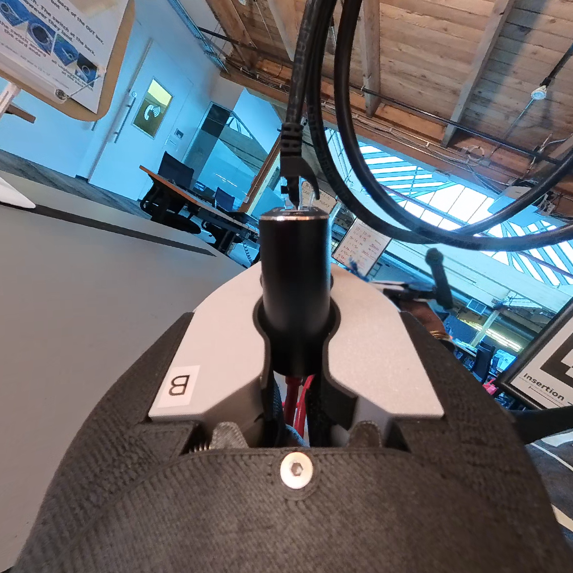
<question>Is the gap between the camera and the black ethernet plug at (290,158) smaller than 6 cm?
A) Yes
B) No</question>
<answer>B) No</answer>
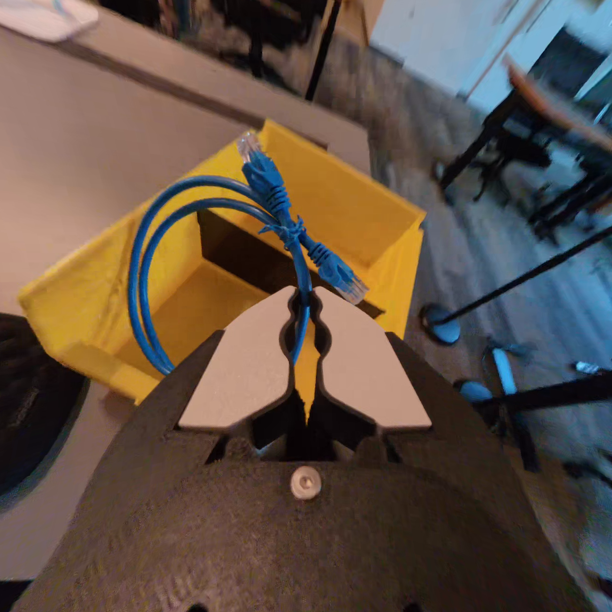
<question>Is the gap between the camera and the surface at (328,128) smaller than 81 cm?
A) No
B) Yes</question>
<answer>B) Yes</answer>
